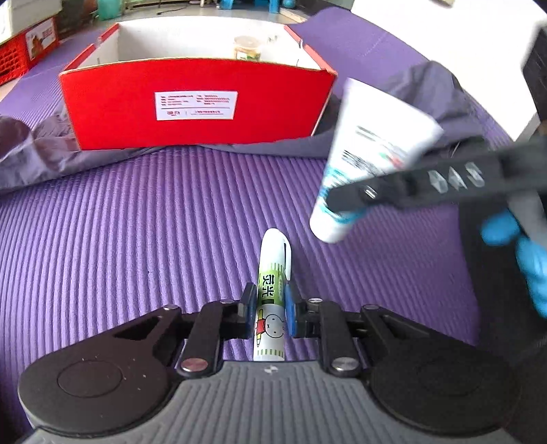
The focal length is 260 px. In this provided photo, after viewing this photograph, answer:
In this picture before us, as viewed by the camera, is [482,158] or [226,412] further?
[482,158]

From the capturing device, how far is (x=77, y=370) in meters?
0.044

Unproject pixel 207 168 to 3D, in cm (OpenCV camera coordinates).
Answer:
(-7.2, -5.9, 27.0)

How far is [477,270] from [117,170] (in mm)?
457

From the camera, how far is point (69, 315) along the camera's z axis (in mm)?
149

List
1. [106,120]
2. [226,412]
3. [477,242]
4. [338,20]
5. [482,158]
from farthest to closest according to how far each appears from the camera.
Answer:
[338,20], [477,242], [106,120], [482,158], [226,412]

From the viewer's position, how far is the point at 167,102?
220 millimetres

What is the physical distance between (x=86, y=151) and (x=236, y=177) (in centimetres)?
18.0

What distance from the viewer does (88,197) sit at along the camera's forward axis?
0.217 metres

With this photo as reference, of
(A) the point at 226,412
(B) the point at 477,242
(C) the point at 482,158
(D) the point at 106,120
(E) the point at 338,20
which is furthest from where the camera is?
(E) the point at 338,20

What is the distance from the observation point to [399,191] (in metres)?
0.103

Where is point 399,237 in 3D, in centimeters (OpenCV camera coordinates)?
(14.5, 1.7, 27.0)

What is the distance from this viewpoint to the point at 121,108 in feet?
0.682

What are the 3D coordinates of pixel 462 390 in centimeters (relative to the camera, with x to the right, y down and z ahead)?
(4.6, 4.0, 3.9)

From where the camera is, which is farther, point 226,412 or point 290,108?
point 290,108

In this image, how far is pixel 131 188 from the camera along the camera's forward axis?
0.766 feet

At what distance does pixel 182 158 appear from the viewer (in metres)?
0.272

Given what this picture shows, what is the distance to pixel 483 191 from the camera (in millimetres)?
83

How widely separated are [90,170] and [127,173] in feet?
0.174

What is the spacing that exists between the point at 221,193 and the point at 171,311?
7.06 inches

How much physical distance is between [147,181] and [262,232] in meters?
0.133

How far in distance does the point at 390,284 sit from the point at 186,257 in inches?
7.59

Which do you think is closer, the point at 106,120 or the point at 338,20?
the point at 106,120
